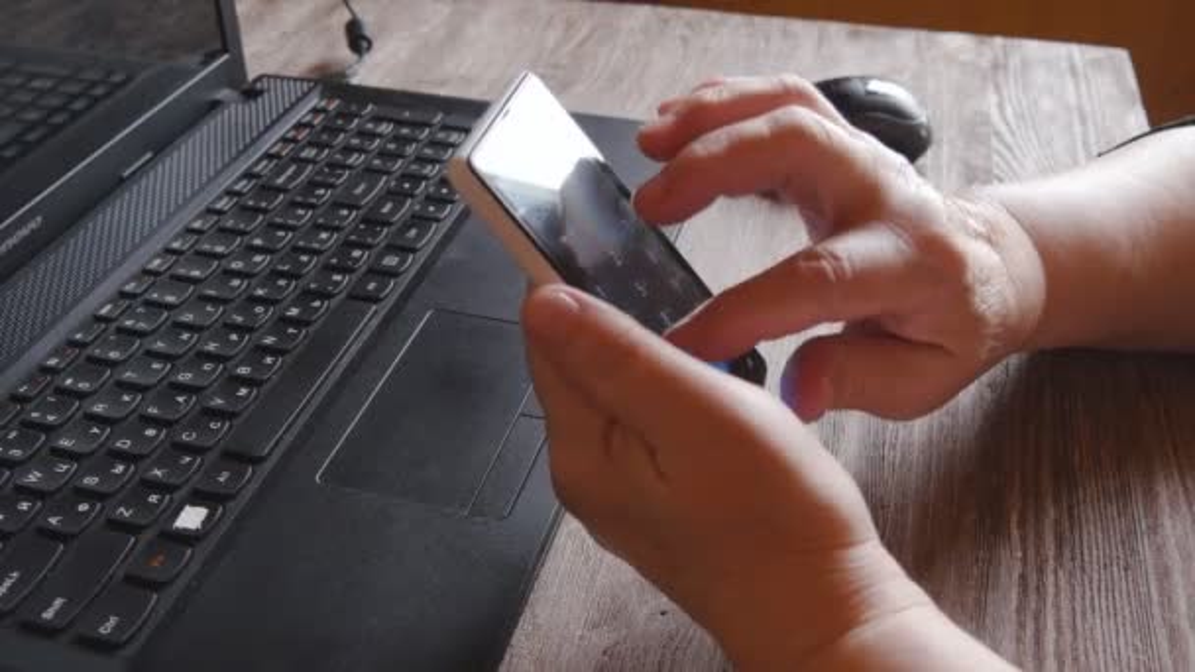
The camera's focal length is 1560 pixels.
Q: What's the camera depth reading for the ctrl key at (x=116, y=616)? A rough figure will do.
A: 20 inches
Q: Let me know whether the laptop key at (x=297, y=384) is farther from the camera than 60 inches. Write 1 for yes and 0 for no.
A: 0
Q: What's the camera's distance to the smartphone at (x=574, y=215)? A rough figure will do.
A: 22 inches
Q: Say whether the computer mouse at (x=881, y=112) is located less than 20 inches from the camera that shot this. Write 1 for yes and 0 for no.
A: 0
